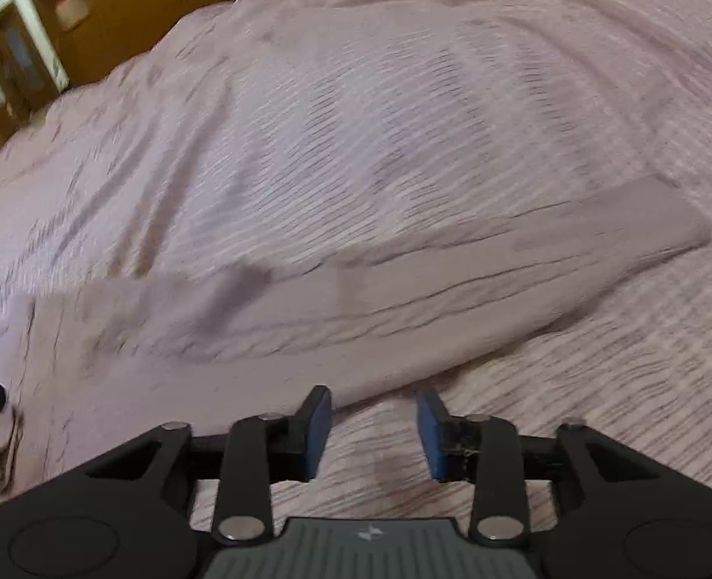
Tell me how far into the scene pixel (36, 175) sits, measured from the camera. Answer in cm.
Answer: 68.9 cm
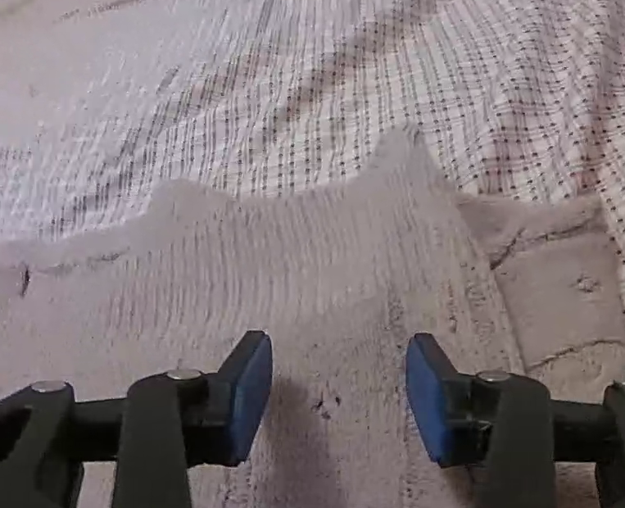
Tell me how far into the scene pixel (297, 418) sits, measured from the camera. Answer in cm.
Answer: 15.1 cm
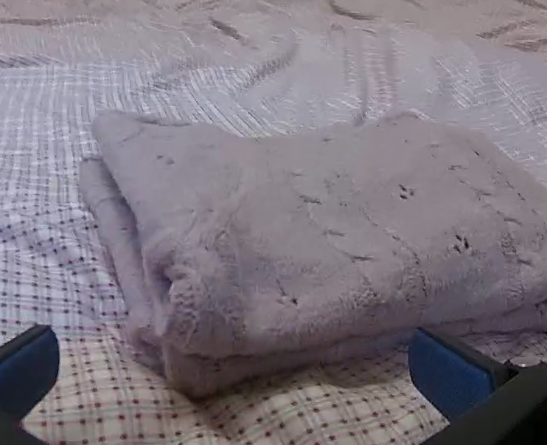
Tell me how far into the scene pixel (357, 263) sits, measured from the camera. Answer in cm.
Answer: 22.4 cm
